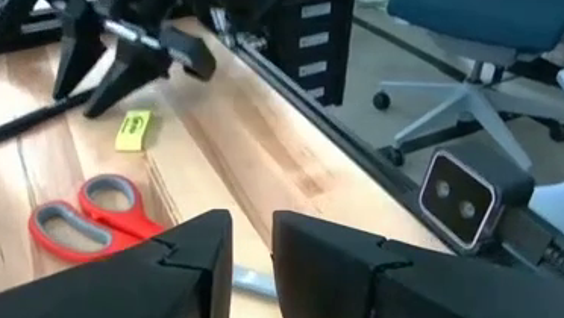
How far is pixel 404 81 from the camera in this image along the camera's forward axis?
2.344 metres

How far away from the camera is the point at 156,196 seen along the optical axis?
0.332m

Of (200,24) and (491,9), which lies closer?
(200,24)

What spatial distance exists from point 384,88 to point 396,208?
1888mm

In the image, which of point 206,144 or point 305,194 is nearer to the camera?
point 305,194

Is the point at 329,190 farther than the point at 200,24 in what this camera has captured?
No

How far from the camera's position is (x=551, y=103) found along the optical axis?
6.582 ft

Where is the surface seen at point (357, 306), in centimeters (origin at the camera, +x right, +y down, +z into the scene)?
(1.0, 2.0, 6.8)

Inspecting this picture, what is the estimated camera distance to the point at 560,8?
5.140 ft

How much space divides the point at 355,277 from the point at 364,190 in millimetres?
281

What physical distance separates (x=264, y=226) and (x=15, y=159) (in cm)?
20.7

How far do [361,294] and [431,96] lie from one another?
213.0 centimetres

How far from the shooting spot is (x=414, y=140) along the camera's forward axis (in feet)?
6.344

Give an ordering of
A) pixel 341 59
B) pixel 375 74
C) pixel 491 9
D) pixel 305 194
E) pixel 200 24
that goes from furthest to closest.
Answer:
pixel 375 74, pixel 491 9, pixel 341 59, pixel 200 24, pixel 305 194

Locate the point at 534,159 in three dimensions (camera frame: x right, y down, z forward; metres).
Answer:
(0.902, 0.001, 1.917)

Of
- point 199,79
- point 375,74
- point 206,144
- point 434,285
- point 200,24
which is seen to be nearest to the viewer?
point 434,285

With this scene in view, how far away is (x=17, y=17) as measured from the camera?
1.646 feet

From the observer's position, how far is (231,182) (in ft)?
1.140

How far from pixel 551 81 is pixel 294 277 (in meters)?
2.309

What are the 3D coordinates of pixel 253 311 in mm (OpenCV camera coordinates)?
(-16, 81, 264)

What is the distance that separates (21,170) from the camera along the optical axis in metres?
0.350

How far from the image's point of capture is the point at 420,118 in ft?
6.332

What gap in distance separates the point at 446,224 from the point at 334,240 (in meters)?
0.235
